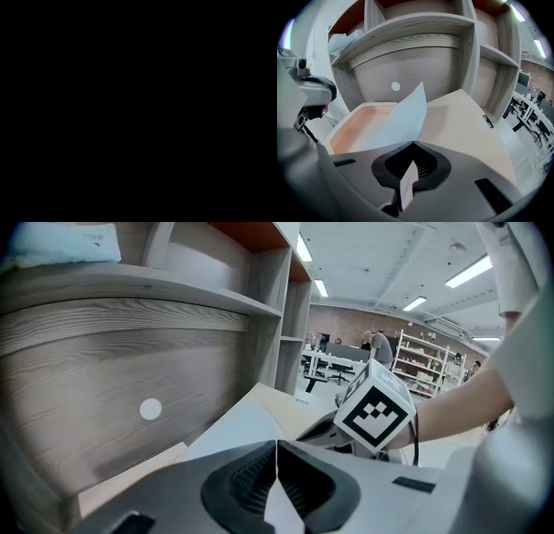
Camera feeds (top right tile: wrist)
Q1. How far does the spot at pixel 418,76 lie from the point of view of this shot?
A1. about 28.9 cm

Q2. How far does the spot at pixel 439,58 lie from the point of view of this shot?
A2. about 22.8 cm

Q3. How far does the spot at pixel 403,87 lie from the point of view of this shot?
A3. about 33.4 cm

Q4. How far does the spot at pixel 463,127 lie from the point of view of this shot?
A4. about 13.0 cm

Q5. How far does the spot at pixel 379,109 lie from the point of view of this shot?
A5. about 30.8 cm

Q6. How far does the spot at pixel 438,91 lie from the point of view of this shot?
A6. about 31.8 cm

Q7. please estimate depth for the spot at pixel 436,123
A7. about 18.2 cm

